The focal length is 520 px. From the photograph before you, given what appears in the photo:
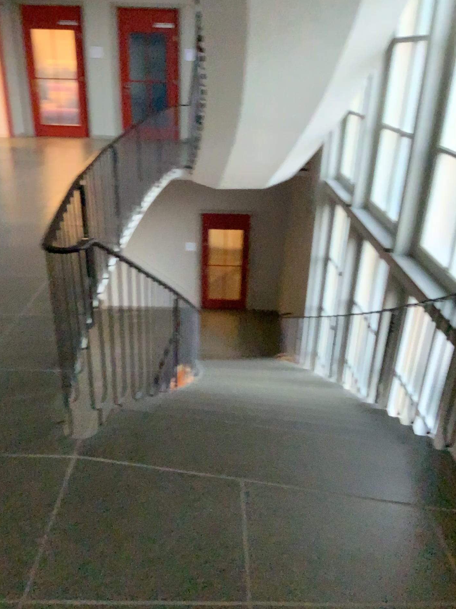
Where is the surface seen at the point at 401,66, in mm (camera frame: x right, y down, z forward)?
(1498, -2054, 4480)

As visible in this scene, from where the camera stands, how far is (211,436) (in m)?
2.42

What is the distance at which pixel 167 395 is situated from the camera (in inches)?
124

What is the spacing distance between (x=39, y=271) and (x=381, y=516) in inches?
128

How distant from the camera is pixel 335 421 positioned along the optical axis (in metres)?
2.95

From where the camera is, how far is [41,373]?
2.84m

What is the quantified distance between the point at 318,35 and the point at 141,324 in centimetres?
267

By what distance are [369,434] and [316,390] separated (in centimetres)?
169

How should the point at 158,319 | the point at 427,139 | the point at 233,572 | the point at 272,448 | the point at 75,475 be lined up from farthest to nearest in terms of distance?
the point at 427,139 > the point at 158,319 > the point at 272,448 > the point at 75,475 > the point at 233,572

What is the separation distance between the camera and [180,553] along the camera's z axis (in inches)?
72.1

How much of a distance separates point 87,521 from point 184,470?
17.4 inches

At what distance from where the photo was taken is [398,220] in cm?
465

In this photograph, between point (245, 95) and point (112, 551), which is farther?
point (245, 95)

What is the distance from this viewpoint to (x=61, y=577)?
1730 mm

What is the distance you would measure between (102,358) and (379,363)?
8.92ft

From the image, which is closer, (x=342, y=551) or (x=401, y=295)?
(x=342, y=551)

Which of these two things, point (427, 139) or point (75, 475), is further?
point (427, 139)

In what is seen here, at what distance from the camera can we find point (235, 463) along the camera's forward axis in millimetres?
2250

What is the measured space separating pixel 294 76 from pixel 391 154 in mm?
1148

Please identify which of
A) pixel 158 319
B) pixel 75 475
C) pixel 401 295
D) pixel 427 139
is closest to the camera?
pixel 75 475

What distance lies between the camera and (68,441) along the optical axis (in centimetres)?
234

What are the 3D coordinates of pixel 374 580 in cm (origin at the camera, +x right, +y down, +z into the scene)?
(49, 93, 177)

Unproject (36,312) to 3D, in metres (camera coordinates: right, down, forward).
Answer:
(-1.30, 0.05, 3.53)
